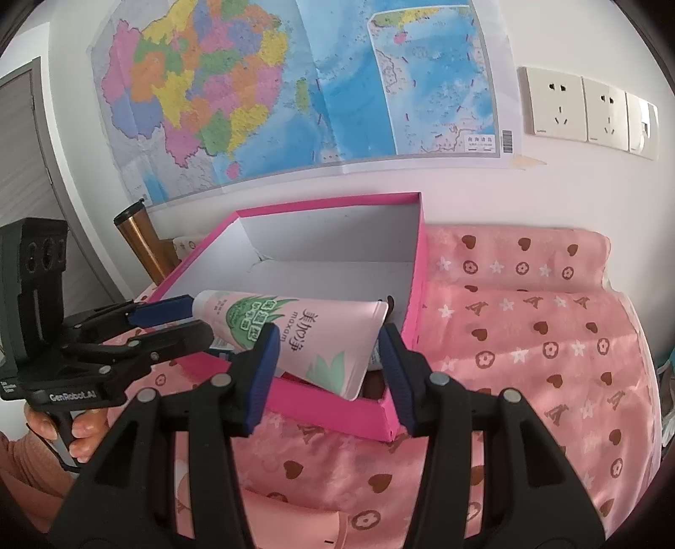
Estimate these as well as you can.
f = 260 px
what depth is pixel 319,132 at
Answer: 31.5 cm
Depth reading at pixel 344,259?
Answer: 39.0 cm
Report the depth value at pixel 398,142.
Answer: 28.6 cm
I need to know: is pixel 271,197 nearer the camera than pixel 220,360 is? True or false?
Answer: false
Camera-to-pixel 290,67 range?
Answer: 26.6 cm
